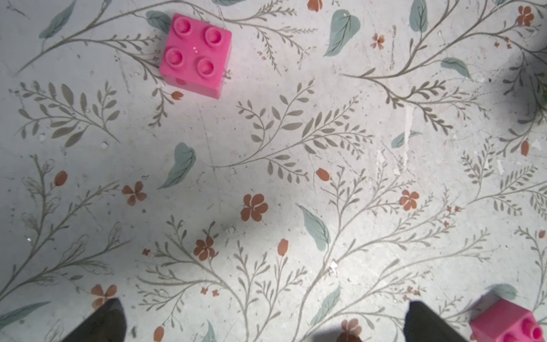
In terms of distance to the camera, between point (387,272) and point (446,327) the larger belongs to point (387,272).
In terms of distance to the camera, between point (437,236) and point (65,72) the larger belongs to point (437,236).
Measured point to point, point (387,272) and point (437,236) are 1.7 inches apart.
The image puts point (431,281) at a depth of 7.3 inches.
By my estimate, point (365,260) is 7.0 inches from the camera.
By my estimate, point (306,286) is 6.7 inches from the camera.
